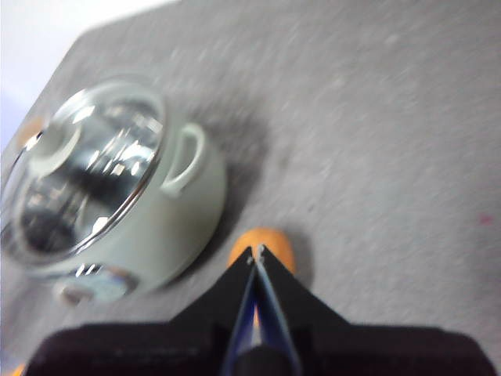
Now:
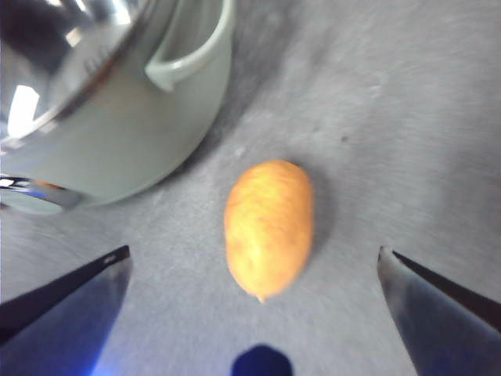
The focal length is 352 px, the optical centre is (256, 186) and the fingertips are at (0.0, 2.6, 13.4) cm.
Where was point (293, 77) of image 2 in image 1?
[271, 178]
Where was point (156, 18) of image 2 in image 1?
[164, 157]
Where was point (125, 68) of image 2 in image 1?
[148, 188]
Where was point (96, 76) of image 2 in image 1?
[133, 194]
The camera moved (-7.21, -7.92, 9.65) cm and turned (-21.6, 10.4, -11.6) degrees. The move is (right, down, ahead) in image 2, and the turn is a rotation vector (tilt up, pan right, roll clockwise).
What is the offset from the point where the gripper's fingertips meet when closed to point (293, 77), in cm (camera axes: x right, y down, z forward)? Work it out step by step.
Same point in image 1: (271, 178)
Lens distortion: small
With the camera's turn undone = (271, 178) rotated by (21.6, -10.4, 11.6) degrees = (221, 34)
Shift in x = 221 - 293 = -72 px
Pixels from centre = 221 - 256 = -35 px
Depth = (focal length * move right - pixels from centre * move ahead) / shift = (352 * (-7.21) - (-35) * 9.65) / (-72) = (-2537.92 - (-337.75)) / (-72) = -2200.17 / (-72) = 30.6 cm
Right of the camera = (x - centre x) * depth / focal length = (293 - 256) * 30.6 / 352 = 3.2 cm
Down from the camera = (y - centre y) * depth / focal length = (77 - 186) * 30.6 / 352 = -9.5 cm
Offset = (right, down, depth) - fingertips = (3.2, -9.5, 30.6) - (0.0, 2.6, 13.4) = (3.2, -12.1, 17.2) cm
Is that point where the fingertips would close? no
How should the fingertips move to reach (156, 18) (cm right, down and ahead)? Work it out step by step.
Same point in image 1: (164, 157)
Lens distortion: small
With the camera's turn undone = (164, 157) rotated by (21.6, -10.4, 11.6) degrees = (99, -26)
Shift in x = 99 - 156 = -57 px
Pixels from centre = 99 - 256 = -157 px
Depth = (focal length * move right - pixels from centre * move ahead) / shift = (352 * (-7.21) - (-157) * 9.65) / (-57) = (-2537.92 - (-1515.05)) / (-57) = -1022.87 / (-57) = 17.9 cm
Right of the camera = (x - centre x) * depth / focal length = (156 - 256) * 17.9 / 352 = -5.1 cm
Down from the camera = (y - centre y) * depth / focal length = (18 - 186) * 17.9 / 352 = -8.5 cm
Offset = (right, down, depth) - fingertips = (-5.1, -8.5, 17.9) - (0.0, 2.6, 13.4) = (-5.1, -11.1, 4.5) cm
Is that point where the fingertips would close? no
